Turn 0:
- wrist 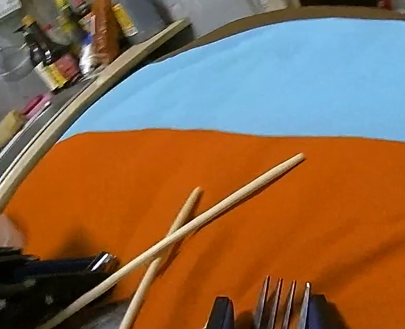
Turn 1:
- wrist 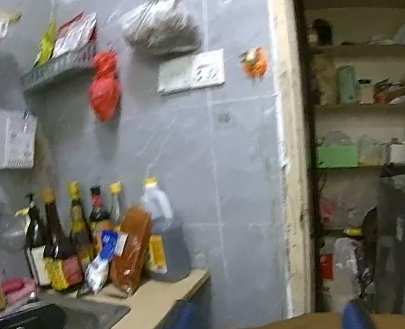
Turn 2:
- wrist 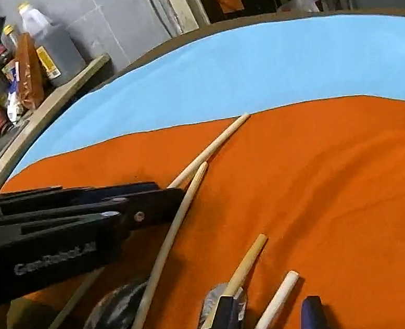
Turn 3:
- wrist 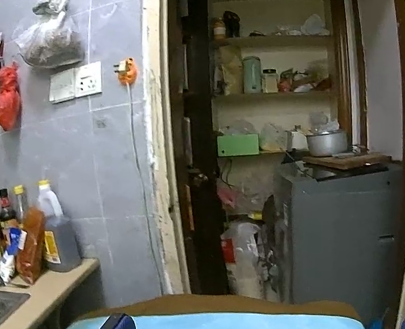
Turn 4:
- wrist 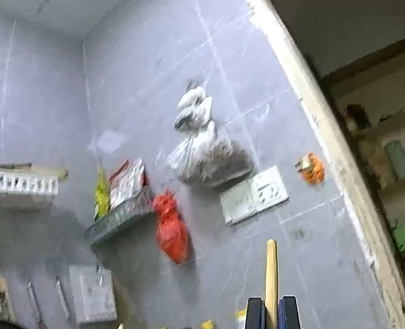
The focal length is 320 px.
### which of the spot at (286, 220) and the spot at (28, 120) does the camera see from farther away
The spot at (28, 120).

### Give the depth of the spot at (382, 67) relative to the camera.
181 cm.

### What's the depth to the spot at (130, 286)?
98 cm.

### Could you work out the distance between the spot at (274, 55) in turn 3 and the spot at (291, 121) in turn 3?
46 cm.

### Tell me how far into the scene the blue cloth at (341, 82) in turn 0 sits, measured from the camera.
18 cm.

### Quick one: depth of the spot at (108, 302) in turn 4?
83 cm.

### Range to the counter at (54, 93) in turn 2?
73 cm.

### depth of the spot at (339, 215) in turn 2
13 cm.

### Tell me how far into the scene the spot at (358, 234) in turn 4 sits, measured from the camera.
62 cm.

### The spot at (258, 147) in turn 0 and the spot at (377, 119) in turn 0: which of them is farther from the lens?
The spot at (258, 147) in turn 0.

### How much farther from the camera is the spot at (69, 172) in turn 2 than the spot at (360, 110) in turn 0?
12 cm.

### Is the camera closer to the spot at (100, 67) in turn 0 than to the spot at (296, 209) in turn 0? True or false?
False.

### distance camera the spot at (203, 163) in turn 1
79 cm.

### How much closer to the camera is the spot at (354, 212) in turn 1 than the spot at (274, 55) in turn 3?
29 cm.

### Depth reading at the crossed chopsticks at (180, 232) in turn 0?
15 cm.

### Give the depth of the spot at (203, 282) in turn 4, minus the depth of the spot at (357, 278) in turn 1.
-63 cm.

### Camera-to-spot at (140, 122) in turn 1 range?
85 cm.

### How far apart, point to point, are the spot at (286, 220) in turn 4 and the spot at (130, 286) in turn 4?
57 cm.

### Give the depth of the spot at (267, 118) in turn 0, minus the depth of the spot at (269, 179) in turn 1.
-54 cm.

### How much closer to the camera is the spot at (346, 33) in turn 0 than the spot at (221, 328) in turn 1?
58 cm.

